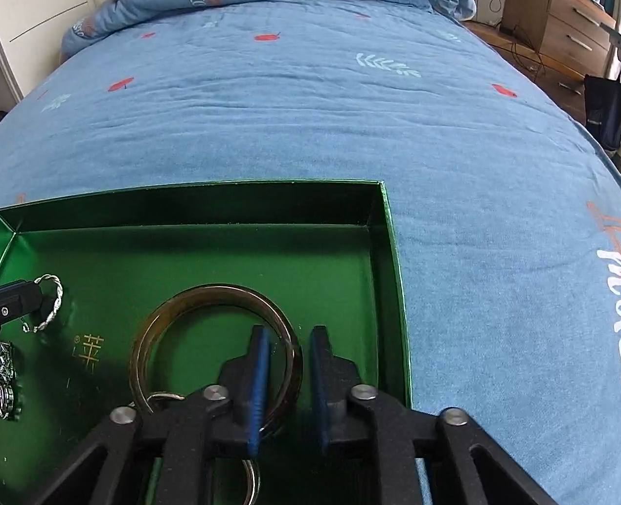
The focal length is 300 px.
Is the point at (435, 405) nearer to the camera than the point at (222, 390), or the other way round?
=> The point at (222, 390)
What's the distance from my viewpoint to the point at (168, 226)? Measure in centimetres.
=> 16 cm
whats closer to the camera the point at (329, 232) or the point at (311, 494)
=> The point at (311, 494)
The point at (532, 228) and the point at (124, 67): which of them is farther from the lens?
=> The point at (124, 67)
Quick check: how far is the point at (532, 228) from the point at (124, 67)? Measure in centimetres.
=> 63 cm
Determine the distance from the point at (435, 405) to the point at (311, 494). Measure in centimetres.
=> 7 cm
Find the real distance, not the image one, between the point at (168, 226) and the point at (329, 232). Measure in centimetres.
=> 9 cm
